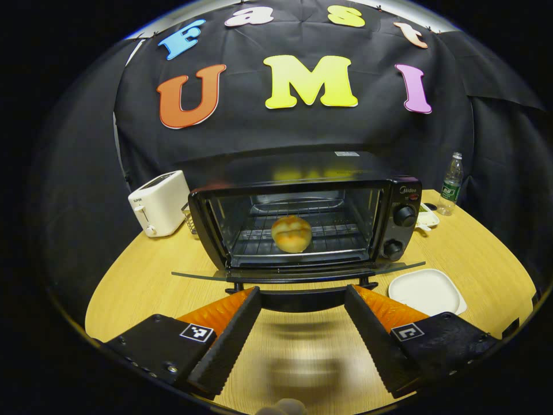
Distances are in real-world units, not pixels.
1. How much is the distance from the spot at (x=404, y=229) to the spot at (x=178, y=153)?
71 cm
2. How much extra distance from the camera does the spot at (x=437, y=154) have compared with the spot at (x=377, y=180)?
33 cm
3. Could you estimate how far the spot at (x=224, y=209) is from the camera?
29 cm
4. Who is nearer to the camera, the spot at (x=404, y=229) or the spot at (x=178, y=153)?
the spot at (x=404, y=229)
5. depth check: the spot at (x=298, y=77) beyond the spot at (x=216, y=318)?
yes
